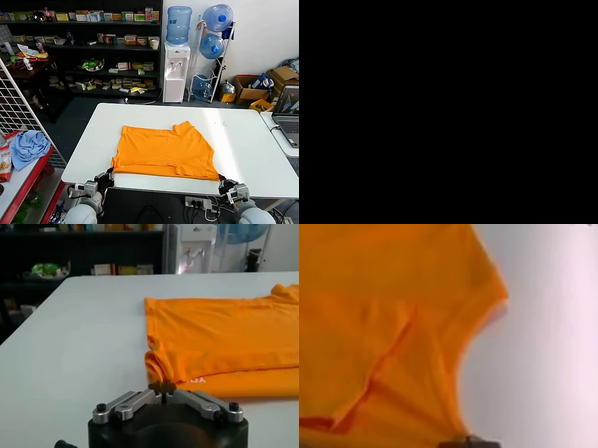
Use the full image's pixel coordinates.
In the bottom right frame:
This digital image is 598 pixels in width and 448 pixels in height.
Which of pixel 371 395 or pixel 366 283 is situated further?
pixel 366 283

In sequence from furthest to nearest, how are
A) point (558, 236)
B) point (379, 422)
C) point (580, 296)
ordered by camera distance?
point (558, 236) > point (580, 296) > point (379, 422)

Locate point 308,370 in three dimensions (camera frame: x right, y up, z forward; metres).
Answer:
(-0.076, -0.019, 0.257)

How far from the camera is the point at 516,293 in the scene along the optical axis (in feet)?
1.184

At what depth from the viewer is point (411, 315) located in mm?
308

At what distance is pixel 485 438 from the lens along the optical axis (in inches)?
9.95

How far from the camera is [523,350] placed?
1.028ft

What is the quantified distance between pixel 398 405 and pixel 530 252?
0.215m

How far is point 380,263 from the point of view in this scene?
1.151 feet

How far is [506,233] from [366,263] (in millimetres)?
145

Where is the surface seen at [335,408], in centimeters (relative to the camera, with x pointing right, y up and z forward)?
(-5.8, -3.7, 24.2)

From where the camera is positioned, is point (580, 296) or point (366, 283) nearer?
point (366, 283)

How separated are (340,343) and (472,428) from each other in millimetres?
91

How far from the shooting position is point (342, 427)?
238 mm

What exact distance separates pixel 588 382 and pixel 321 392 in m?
0.166

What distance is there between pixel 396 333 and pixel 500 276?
11.9 centimetres

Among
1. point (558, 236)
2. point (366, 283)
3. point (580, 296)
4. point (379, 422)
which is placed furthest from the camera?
point (558, 236)

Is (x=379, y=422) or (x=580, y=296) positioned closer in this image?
(x=379, y=422)

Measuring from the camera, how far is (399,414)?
0.830 ft

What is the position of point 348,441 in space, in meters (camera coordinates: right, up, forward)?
(-0.048, -0.051, 0.229)

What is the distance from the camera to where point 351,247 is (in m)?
0.357

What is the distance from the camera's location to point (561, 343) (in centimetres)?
32.7

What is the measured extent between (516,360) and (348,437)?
0.401 feet
